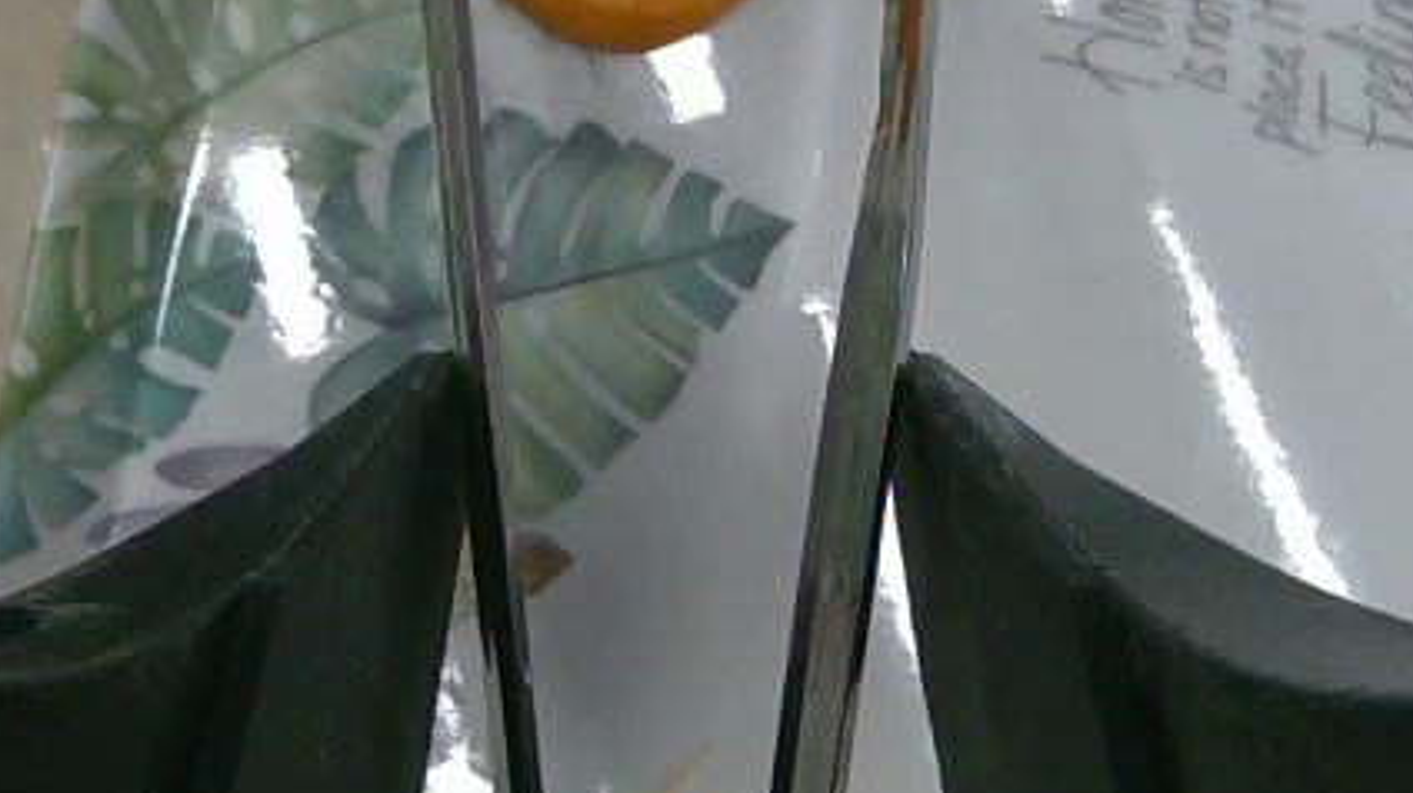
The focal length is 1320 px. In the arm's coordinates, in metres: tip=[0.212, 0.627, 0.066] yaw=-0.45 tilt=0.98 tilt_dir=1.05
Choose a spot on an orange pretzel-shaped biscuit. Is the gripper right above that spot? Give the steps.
Orange pretzel-shaped biscuit: pixel (624, 1)
Where the gripper would land: (658, 376)
Error right in the image ≈ -0.005 m
Error up in the image ≈ 0.050 m
Image right, in the arm's axes = (cos(yaw), sin(yaw)) = (cos(-0.45), sin(-0.45)) = (0.900, -0.435)
Image up, in the arm's axes = (-sin(yaw), cos(yaw)) = (0.435, 0.900)
Move = error right × image right + error up × image up = -0.005 × (0.900, -0.435) + 0.050 × (0.435, 0.900) = (0.017, 0.047) m
Target = tip + move = (0.212, 0.627) + (0.017, 0.047) = (0.229, 0.674) m
Length of the move = √(0.017² + 0.047²) = 0.050 m
Lined up (within 0.02 m)? 0.050 ≥ 0.02, so no
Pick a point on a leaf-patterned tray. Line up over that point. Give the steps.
Leaf-patterned tray: pixel (234, 261)
Where the gripper would land: (658, 376)
Error right in the image ≈ -0.057 m
Error up in the image ≈ 0.016 m
Image right, in the arm's axes = (cos(yaw), sin(yaw)) = (cos(-0.45), sin(-0.45)) = (0.900, -0.435)
Image up, in the arm's axes = (-sin(yaw), cos(yaw)) = (0.435, 0.900)
Move = error right × image right + error up × image up = -0.057 × (0.900, -0.435) + 0.016 × (0.435, 0.900) = (-0.044, 0.039) m
Target = tip + move = (0.212, 0.627) + (-0.044, 0.039) = (0.168, 0.666) m
Length of the move = √((-0.044)² + 0.039²) = 0.059 m
Already lined up (within 0.02 m)? 0.059 ≥ 0.02, so no
